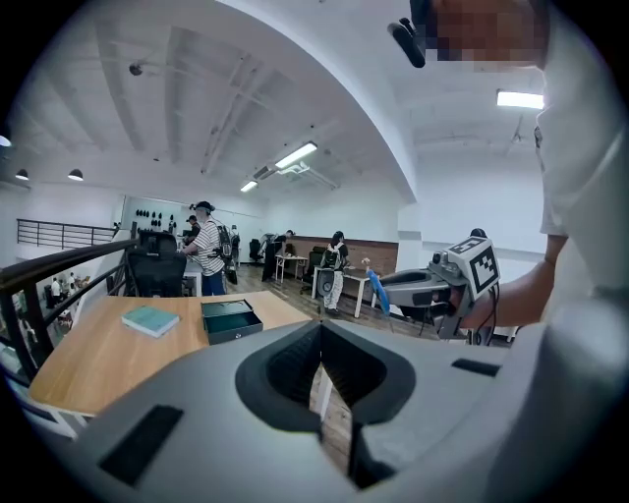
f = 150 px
1. Tell me the distance from the viewpoint to the box seen at x=232, y=318. [centimetres] Return JSON.
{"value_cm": 62}
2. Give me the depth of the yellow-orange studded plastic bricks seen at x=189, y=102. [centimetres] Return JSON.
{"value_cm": null}
3. How far into the scene is the spot at pixel x=408, y=208, counting from the camera (centimetres)? Return JSON.
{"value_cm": 236}
